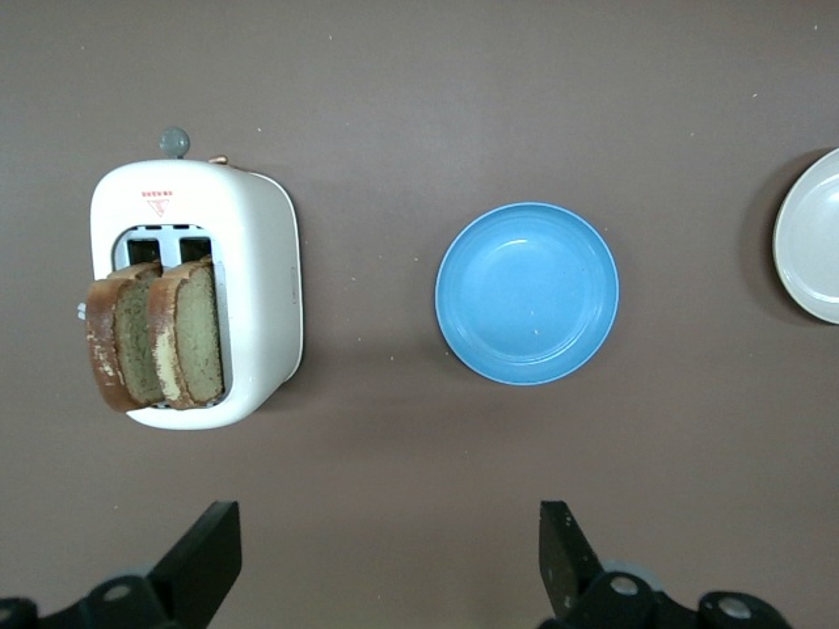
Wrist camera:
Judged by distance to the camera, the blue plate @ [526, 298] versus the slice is farther.
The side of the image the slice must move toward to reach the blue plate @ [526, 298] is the right.
